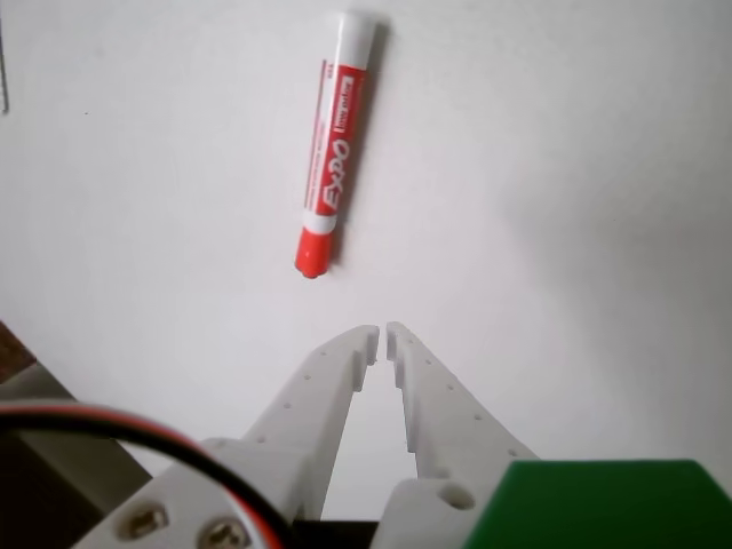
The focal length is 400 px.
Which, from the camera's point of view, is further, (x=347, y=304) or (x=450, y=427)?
(x=347, y=304)

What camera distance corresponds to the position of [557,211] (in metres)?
0.162

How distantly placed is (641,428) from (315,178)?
0.197 meters

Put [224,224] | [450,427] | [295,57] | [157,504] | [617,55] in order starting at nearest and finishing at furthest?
1. [157,504]
2. [450,427]
3. [617,55]
4. [295,57]
5. [224,224]

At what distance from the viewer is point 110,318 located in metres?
0.287

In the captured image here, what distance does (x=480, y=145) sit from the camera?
0.159 meters

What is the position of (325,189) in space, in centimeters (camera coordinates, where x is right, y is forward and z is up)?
(-1.6, 16.9, 3.9)

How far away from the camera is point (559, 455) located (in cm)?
22.1

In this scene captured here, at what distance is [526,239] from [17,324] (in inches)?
15.53

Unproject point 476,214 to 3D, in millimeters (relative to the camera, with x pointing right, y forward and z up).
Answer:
(49, 172, 28)

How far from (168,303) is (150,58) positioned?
143 millimetres

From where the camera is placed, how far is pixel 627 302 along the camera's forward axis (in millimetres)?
170

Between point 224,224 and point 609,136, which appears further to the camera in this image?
point 224,224

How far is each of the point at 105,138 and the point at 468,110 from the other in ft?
0.616

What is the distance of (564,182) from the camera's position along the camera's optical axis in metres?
0.156

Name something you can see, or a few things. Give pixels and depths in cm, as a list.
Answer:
- red marker (332, 156): 16.1 cm

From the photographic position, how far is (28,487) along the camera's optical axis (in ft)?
1.817

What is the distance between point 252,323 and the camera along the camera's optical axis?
245mm
